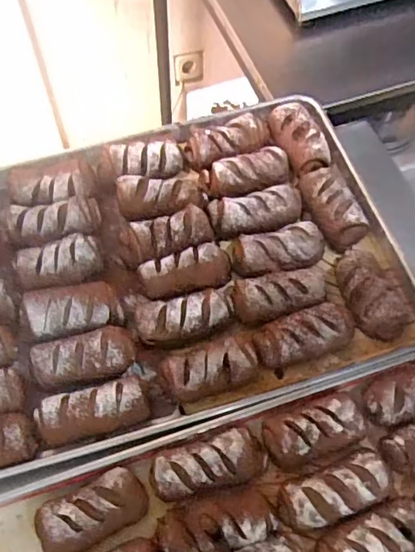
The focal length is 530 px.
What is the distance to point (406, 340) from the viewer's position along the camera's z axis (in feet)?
1.966

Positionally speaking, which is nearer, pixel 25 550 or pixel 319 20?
pixel 25 550

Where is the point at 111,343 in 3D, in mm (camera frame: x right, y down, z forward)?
(-105, 75, 576)

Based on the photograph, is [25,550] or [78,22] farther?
[78,22]

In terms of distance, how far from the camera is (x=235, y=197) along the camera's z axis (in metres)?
0.696

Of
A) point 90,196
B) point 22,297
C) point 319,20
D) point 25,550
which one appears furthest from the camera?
point 319,20

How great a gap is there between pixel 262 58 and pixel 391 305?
0.540 m

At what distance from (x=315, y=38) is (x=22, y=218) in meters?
0.552

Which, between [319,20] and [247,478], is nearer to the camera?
[247,478]

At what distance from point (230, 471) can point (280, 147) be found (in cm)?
42.2

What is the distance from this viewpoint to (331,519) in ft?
1.595

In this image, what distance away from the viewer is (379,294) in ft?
2.019

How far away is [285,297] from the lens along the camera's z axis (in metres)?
0.614

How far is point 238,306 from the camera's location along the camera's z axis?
2.003 feet

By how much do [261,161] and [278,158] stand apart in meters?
0.022

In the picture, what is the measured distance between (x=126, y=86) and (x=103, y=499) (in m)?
1.181

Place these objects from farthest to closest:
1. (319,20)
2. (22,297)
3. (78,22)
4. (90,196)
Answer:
1. (78,22)
2. (319,20)
3. (90,196)
4. (22,297)

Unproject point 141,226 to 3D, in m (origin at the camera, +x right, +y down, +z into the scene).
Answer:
(-0.078, -0.054, 0.641)

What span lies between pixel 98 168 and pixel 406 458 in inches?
19.47

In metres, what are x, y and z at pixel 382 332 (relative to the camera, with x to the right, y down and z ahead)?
(0.198, 0.066, 0.603)

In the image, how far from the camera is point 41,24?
1295 millimetres

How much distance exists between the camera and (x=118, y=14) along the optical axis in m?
1.266

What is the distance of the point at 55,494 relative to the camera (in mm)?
513
